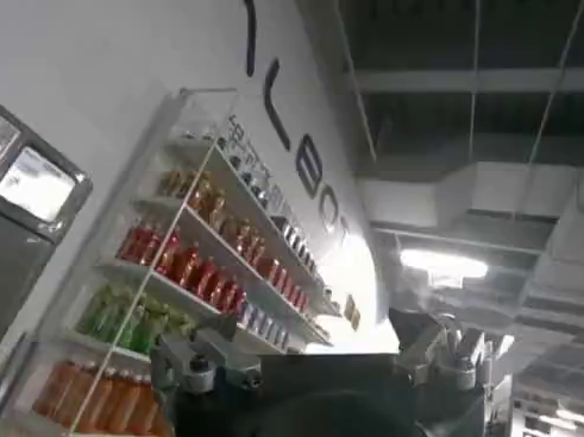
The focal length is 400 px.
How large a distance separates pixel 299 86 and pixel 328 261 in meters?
2.173

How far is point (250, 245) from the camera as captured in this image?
236.9 cm

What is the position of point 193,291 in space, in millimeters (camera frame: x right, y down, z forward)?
(-502, 373, 2007)

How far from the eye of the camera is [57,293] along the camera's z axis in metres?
1.638

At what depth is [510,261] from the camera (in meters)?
6.045

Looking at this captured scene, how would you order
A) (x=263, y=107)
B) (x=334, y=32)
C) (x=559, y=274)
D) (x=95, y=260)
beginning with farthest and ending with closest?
(x=559, y=274)
(x=334, y=32)
(x=263, y=107)
(x=95, y=260)

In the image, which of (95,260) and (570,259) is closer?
(95,260)

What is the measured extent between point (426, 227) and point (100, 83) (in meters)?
4.979

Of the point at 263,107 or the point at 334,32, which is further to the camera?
the point at 334,32

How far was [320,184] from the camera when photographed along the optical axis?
4.103 metres

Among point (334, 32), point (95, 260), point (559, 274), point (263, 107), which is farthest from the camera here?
point (559, 274)

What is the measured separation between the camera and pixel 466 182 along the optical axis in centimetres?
485.7

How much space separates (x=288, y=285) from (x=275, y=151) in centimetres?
105.6

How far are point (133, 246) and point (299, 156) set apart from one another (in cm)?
205.0

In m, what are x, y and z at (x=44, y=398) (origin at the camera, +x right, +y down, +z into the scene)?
(-0.968, 0.705, 1.527)

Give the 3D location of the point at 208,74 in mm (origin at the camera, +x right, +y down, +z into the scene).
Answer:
(-476, -824, 2272)

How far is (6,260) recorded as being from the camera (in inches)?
24.44

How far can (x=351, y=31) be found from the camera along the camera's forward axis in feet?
13.066

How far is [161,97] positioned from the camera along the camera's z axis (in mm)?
1969

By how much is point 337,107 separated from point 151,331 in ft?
10.355

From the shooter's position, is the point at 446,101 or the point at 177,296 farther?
the point at 446,101

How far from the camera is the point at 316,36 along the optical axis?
3.484m

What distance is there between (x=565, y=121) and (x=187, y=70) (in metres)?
4.066
